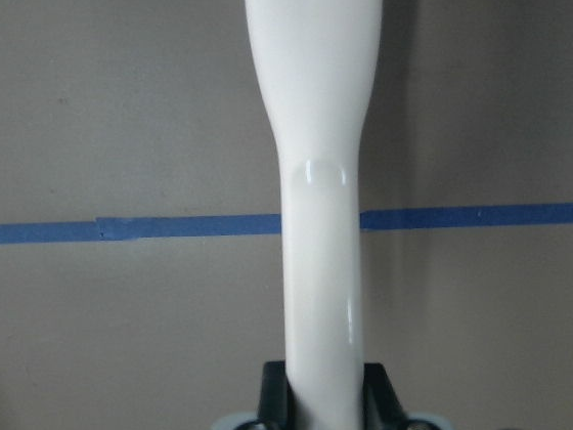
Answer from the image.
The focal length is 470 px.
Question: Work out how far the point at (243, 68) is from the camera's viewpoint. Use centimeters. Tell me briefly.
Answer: Looking through the camera, the point at (243, 68) is about 19.0 centimeters away.

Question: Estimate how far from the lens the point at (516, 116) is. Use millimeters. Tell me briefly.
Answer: The range from the camera to the point at (516, 116) is 195 millimeters.

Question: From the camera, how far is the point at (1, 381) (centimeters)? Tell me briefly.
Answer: Along the camera's viewing axis, the point at (1, 381) is 24.9 centimeters out.

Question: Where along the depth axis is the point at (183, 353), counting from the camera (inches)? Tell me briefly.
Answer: In camera coordinates, the point at (183, 353) has a depth of 9.4 inches.

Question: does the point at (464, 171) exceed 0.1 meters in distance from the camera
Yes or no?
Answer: Yes.

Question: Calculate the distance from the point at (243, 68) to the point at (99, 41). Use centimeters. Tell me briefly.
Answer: Measured point to point, the point at (243, 68) and the point at (99, 41) are 5.7 centimeters apart.

